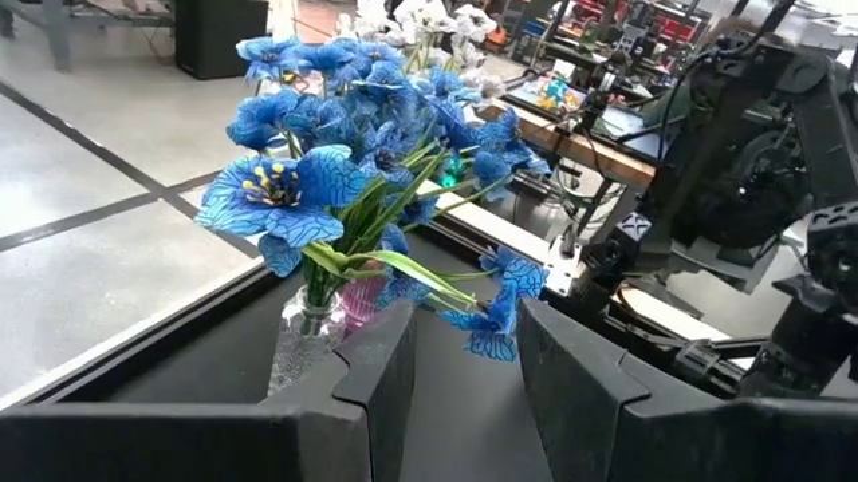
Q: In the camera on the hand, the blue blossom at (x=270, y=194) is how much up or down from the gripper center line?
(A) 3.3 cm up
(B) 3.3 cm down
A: (A)
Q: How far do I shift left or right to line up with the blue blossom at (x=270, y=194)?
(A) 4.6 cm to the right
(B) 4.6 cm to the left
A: (B)
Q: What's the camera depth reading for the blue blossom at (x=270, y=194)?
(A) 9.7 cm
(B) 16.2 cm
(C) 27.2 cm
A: (A)
